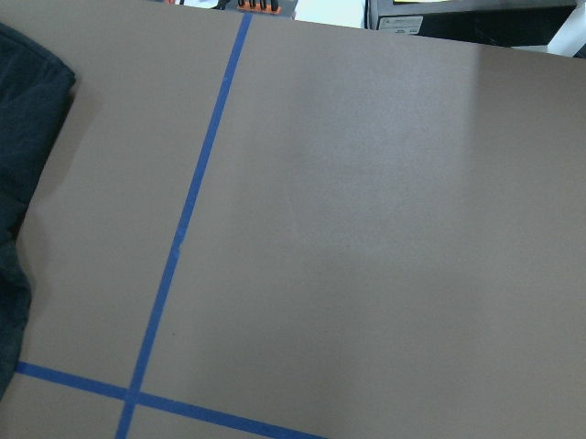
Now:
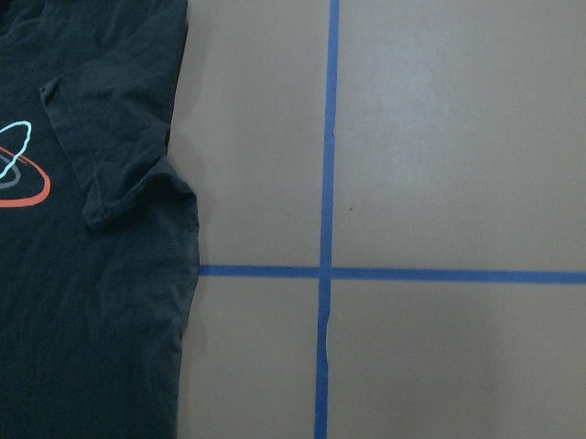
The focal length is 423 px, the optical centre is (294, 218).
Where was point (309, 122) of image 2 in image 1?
[159, 231]
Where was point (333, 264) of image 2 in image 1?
[142, 389]
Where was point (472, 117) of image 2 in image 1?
[313, 261]
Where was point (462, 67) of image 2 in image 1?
[319, 205]
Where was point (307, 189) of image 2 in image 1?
[138, 304]
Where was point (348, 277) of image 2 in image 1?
[152, 405]
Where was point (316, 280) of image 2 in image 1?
[121, 401]
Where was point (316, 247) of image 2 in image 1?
[131, 367]
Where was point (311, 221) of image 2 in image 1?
[133, 339]
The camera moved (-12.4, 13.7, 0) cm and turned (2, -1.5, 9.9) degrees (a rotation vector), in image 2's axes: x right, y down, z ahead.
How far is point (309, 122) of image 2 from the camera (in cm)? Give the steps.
Match in image 1: (159, 231)
Lens distortion: small
Corrected for the turn = (159, 231) rotated by (-2, 1.5, -9.9) degrees = (176, 268)
Shift in y = 268 − 122 = 146 px
Pixels from centre = 268 − 218 = 50 px
Depth = (focal length × move down − pixels from centre × move ahead) ÷ shift = (423 × 13.7 − 50 × 0) ÷ 146 = (5795.1 − 0) ÷ 146 = 5795.1 ÷ 146 = 39.7 cm
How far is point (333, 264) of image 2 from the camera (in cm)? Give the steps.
Match in image 1: (142, 389)
Lens distortion: small
Corrected for the turn = (142, 389) rotated by (-2, 1.5, -9.9) degrees = (185, 428)
Shift in y = 428 − 264 = 164 px
Pixels from centre = 428 − 218 = 210 px
Depth = (focal length × move down − pixels from centre × move ahead) ÷ shift = (423 × 13.7 − 210 × 0) ÷ 164 = (5795.1 − 0) ÷ 164 = 5795.1 ÷ 164 = 35.3 cm
